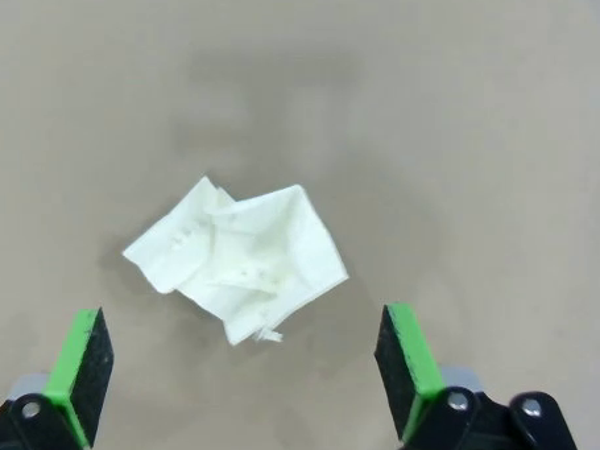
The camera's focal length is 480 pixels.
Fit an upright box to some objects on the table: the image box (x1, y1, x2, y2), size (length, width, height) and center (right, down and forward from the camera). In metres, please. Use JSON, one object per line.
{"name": "crumpled white tissue", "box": [123, 177, 348, 344], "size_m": [0.075, 0.073, 0.028], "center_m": [-0.025, 0.012, 0.217]}

